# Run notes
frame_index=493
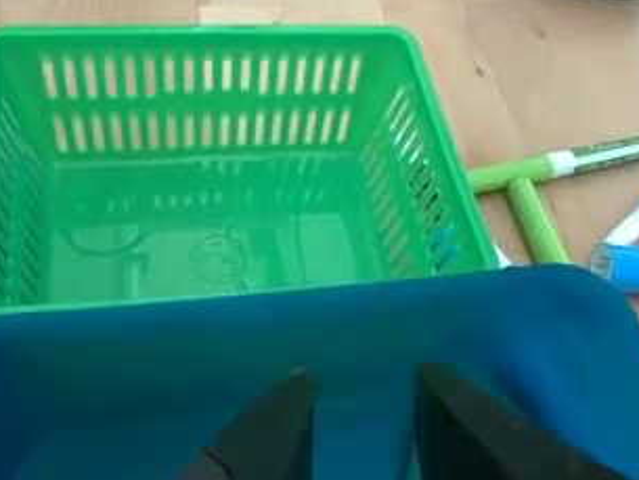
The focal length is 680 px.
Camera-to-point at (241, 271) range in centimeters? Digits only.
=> 25.1
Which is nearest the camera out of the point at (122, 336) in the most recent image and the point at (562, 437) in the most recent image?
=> point at (122, 336) in the most recent image
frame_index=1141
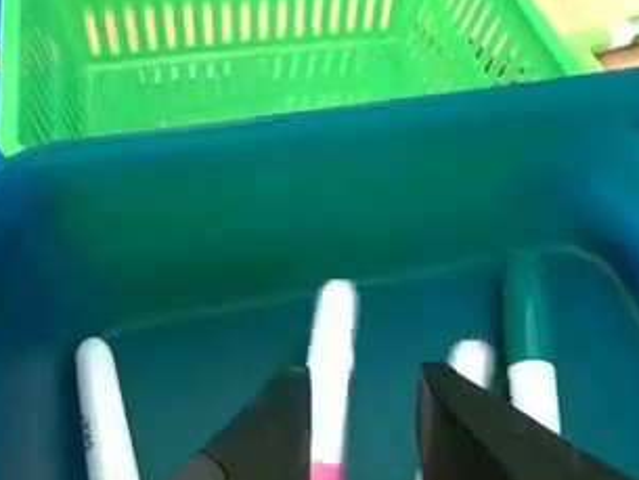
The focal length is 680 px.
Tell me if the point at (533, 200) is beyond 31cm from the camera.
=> No
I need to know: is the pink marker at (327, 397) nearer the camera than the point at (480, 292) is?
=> Yes
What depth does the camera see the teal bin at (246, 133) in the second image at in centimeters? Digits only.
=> 15.7
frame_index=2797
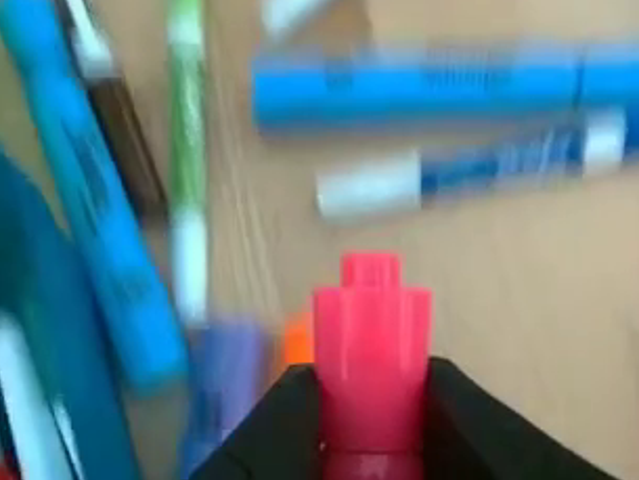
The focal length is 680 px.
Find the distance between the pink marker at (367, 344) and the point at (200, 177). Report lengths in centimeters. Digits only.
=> 11.0
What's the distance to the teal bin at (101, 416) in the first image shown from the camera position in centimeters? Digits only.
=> 20.2
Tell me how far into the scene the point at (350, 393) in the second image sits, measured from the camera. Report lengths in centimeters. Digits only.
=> 18.3
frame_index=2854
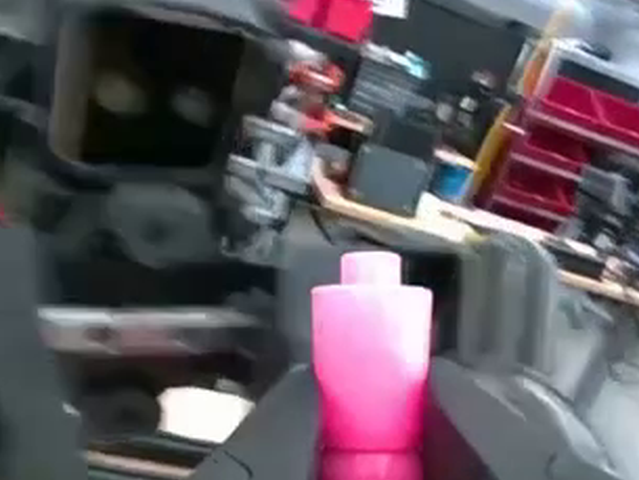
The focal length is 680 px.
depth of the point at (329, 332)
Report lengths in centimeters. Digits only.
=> 9.5
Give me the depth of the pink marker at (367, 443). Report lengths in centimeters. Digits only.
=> 9.1
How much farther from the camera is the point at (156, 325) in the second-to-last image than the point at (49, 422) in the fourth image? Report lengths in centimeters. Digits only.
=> 6.4
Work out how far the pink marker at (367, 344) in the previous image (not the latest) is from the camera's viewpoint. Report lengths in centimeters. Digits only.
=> 9.3
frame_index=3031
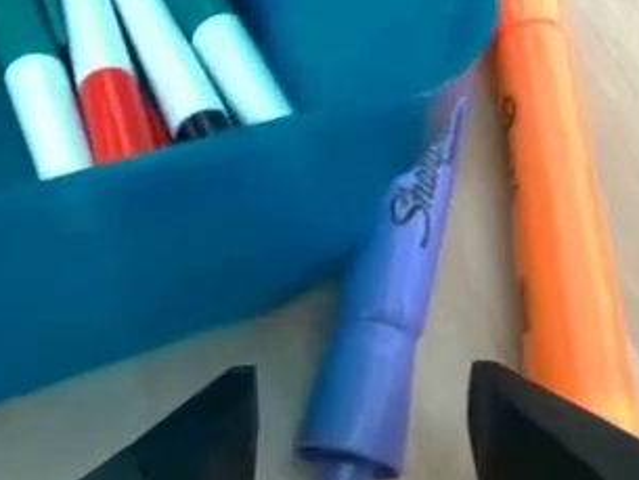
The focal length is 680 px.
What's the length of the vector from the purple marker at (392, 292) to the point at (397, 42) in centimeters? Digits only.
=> 4.3
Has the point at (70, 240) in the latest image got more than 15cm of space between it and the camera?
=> No
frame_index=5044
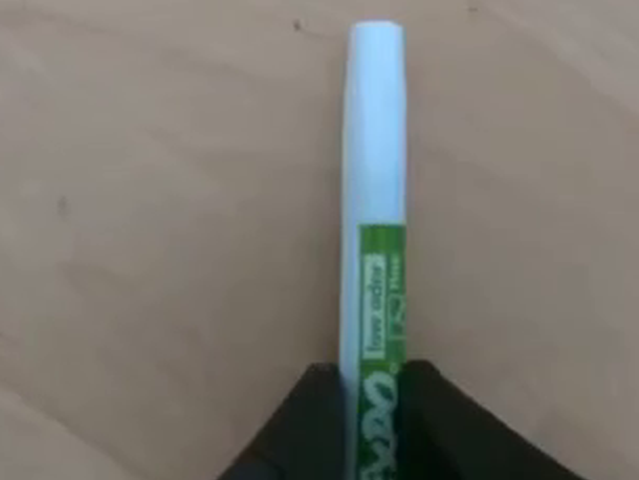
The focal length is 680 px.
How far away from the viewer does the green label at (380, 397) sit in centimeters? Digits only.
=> 9.8
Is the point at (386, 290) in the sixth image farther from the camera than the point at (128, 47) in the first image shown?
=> No
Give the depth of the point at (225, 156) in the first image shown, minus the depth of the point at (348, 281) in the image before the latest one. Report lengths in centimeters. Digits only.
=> 14.9
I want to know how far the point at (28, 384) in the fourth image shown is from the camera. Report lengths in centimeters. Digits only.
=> 11.7
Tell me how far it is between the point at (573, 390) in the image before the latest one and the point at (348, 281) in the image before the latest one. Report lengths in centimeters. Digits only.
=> 4.4
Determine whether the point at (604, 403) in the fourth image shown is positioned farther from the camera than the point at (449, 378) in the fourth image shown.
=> Yes
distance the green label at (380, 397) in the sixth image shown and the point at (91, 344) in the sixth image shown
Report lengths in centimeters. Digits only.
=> 4.7
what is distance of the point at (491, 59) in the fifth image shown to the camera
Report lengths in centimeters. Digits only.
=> 17.5
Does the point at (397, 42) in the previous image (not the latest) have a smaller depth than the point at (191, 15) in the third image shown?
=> Yes
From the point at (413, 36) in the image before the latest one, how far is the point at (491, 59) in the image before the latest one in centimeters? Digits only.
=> 7.2
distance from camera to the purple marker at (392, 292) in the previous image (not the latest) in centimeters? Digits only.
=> 12.3
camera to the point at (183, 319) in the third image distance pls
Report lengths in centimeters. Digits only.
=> 18.3
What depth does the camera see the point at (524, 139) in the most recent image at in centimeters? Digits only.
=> 11.2
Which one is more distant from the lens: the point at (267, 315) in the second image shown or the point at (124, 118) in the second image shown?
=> point at (124, 118) in the second image shown
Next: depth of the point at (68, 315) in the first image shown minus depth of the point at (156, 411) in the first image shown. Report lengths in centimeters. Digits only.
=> -4.4
